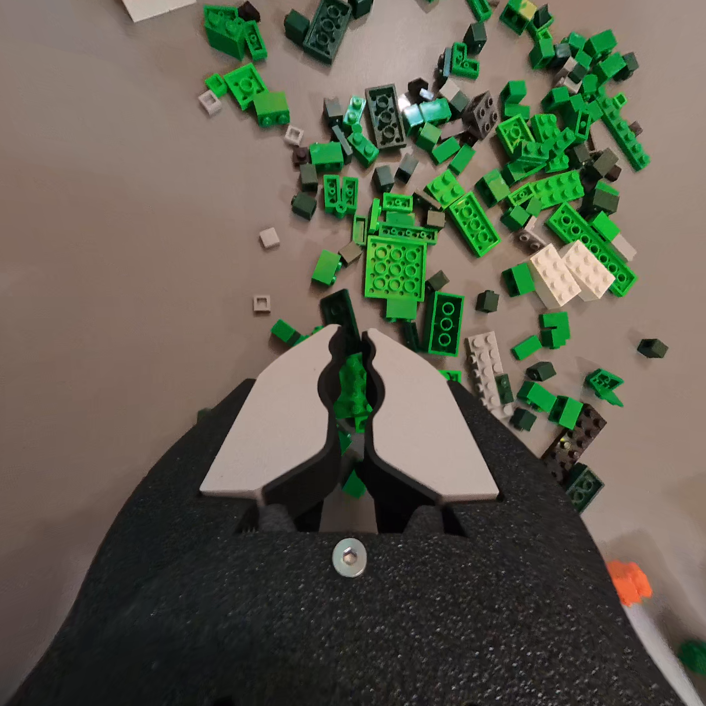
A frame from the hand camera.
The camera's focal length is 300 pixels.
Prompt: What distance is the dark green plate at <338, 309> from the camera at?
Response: 6.0 inches

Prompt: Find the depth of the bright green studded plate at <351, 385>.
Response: 5.8 inches

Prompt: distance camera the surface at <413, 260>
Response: 6.2 inches

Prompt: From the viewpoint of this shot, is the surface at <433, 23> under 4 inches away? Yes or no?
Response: No

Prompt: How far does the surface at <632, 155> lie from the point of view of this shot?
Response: 7.1 inches

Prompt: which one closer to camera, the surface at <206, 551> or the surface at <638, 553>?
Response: The surface at <206, 551>

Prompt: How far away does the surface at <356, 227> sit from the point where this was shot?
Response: 6.2 inches

